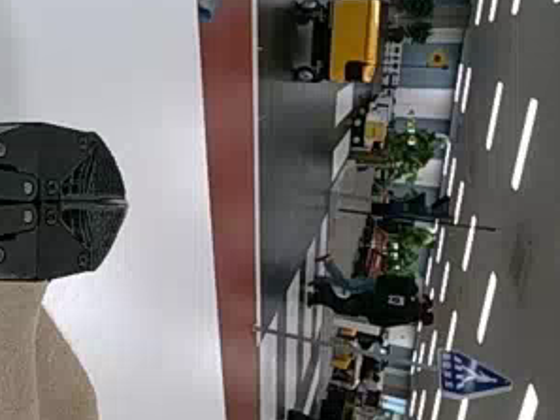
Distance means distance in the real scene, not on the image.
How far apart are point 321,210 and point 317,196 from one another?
0.482 meters

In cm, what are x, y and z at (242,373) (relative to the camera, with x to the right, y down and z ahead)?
(-33.0, 141.8, 353.9)

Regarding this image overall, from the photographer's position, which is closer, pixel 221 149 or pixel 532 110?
pixel 221 149

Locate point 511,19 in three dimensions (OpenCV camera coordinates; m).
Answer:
(4.116, -3.393, 7.332)

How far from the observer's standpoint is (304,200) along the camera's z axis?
16.704ft

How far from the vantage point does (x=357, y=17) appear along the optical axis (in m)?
3.647

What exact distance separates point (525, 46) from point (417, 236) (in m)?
8.055

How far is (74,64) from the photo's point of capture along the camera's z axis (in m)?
0.337

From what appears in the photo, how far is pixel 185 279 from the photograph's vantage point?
1.892 ft

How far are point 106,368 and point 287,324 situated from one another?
4.644 m

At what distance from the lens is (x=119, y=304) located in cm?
44.0

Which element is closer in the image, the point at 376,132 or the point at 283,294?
the point at 283,294

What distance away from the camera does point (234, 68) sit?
2.649 m

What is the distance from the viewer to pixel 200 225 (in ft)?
1.955

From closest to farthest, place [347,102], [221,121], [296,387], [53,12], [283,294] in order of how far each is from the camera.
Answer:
[53,12] < [221,121] < [283,294] < [296,387] < [347,102]

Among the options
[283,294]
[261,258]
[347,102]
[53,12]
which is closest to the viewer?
[53,12]

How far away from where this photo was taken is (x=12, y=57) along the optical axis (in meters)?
0.286

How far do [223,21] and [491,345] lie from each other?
616.3 cm

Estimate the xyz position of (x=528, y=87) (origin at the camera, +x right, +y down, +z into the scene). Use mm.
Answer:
(3532, -1748, 5899)

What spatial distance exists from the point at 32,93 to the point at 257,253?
10.717 feet

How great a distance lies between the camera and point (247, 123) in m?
2.994

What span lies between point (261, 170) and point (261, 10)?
1.225 meters
